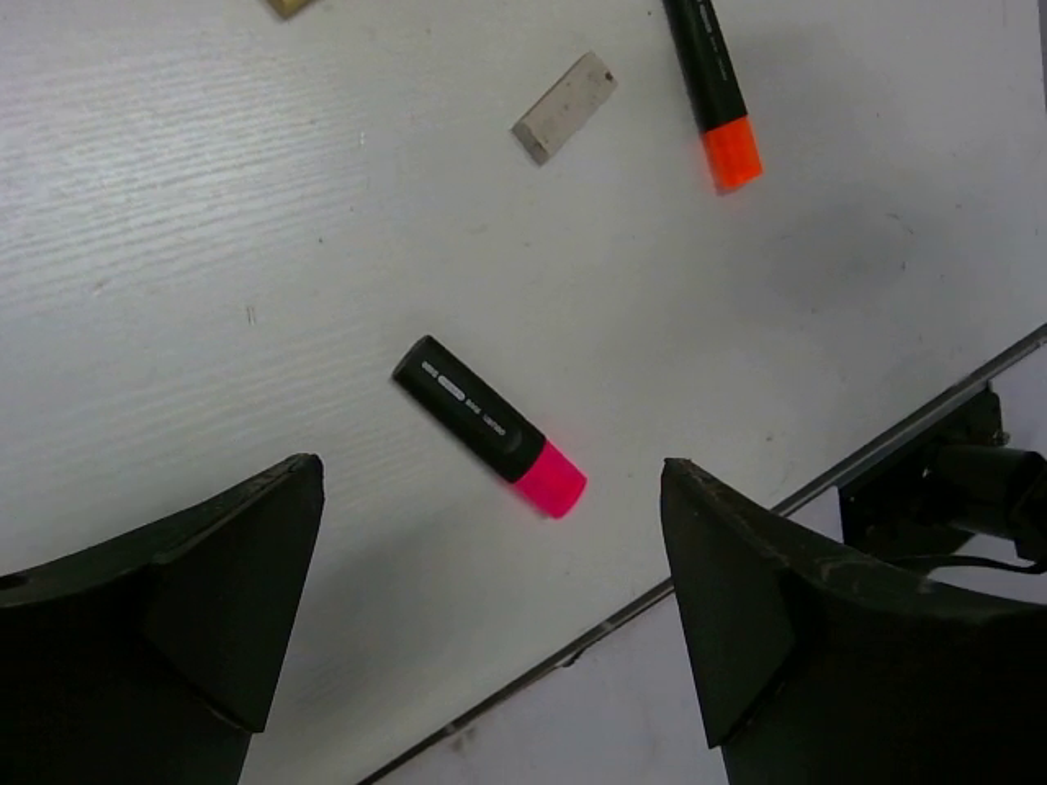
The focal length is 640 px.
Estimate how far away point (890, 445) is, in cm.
44.8
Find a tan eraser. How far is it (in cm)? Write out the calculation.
Position in the image: (586, 85)
Edge pixels: (548, 91), (581, 124)
Apparent span = √((581 − 548)² + (124 − 91)²) = 47 px
Physical span ≈ 2.1 cm
Distance = focal length × physical span ÷ apparent span = 640 × 2.1 ÷ 47 = 28.6 cm
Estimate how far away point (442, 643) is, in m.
0.29
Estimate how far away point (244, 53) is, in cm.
23.1
